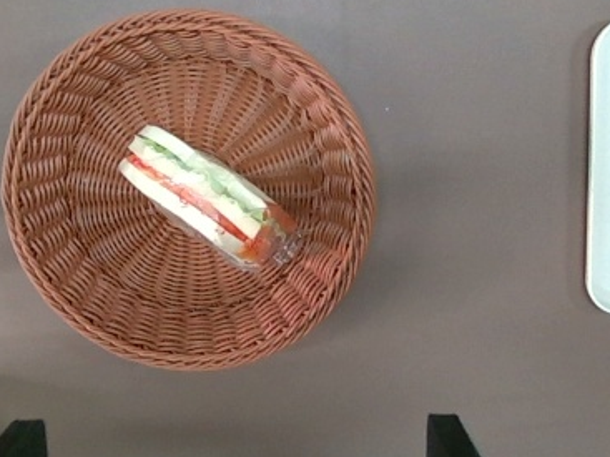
[request] Estimate the camera's range to the sandwich at (206,195). Roughly is fine. Reply in plain English.
[reply] It's 46cm away.
[request] Estimate the camera's range to the basket at (77,265). Roughly is fine. Reply in plain English.
[reply] It's 55cm away.
[request] Estimate the camera's range to the spot at (512,167). Roughly is fine. Reply in plain English.
[reply] It's 57cm away.
[request] Estimate the camera's range to the spot at (564,243). Roughly is fine. Reply in plain English.
[reply] It's 59cm away.
[request] Estimate the camera's range to the spot at (481,40). Roughly is fine. Reply in plain English.
[reply] It's 54cm away.
[request] Estimate the camera's range to the spot at (373,95). Roughly is fine. Reply in plain English.
[reply] It's 55cm away.
